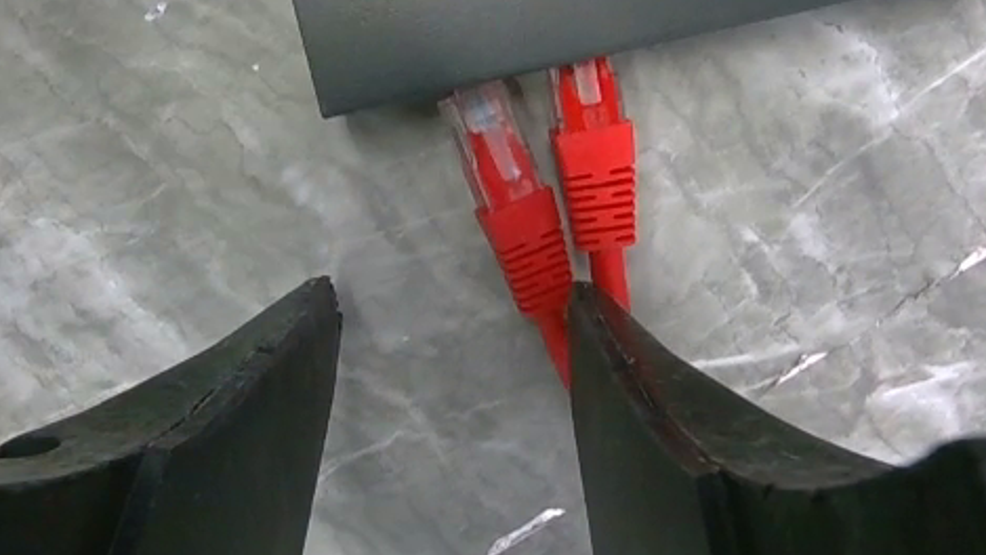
Measured across, the small red connector at (591, 135) comes to 1.1 cm.
